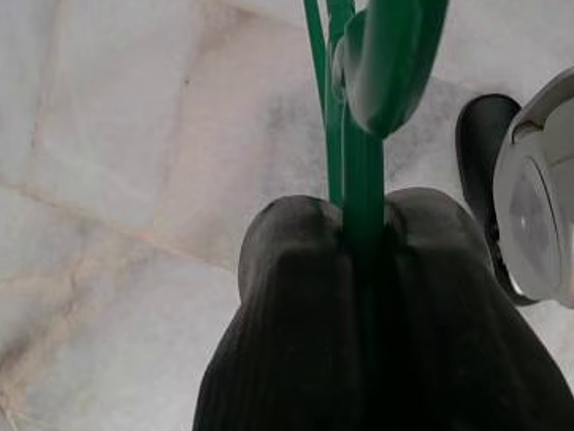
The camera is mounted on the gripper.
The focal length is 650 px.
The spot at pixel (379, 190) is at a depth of 3.1 in.
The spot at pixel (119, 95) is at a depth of 25.2 in.
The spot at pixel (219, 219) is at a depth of 25.7 in.
